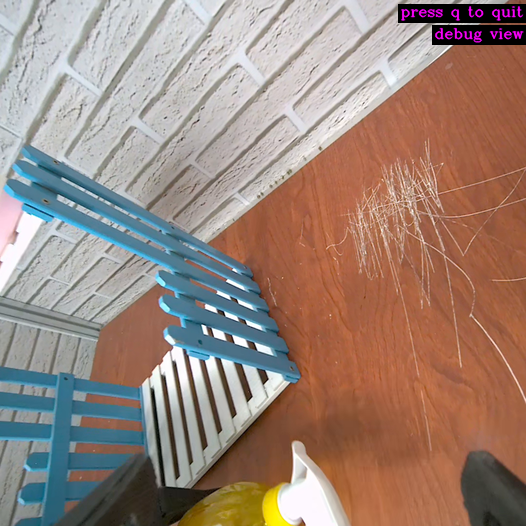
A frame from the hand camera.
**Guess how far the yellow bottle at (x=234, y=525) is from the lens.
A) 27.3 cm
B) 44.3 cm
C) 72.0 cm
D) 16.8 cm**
A)

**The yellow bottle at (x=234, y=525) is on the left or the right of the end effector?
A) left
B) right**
A)

